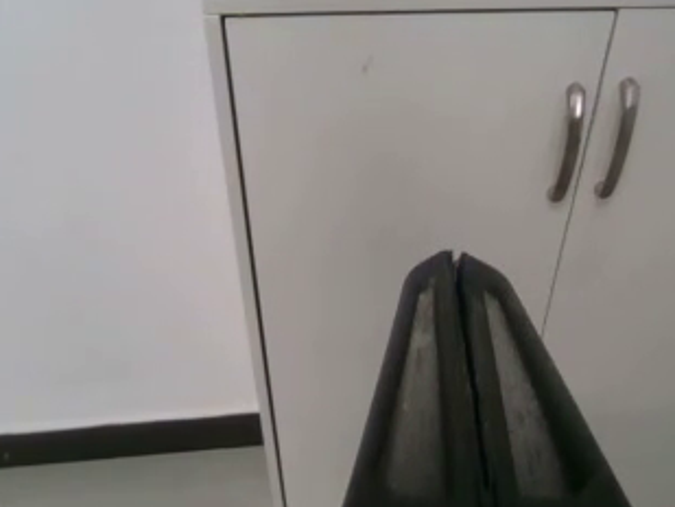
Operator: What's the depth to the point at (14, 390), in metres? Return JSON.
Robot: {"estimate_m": 0.981}
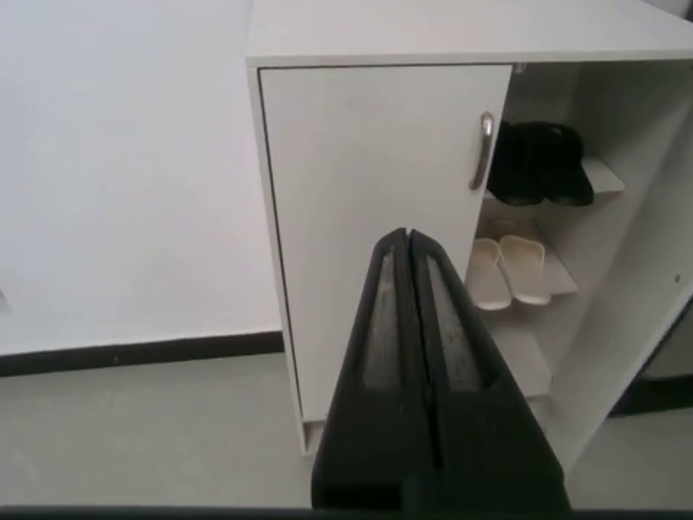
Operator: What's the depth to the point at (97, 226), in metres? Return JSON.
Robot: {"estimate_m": 0.841}
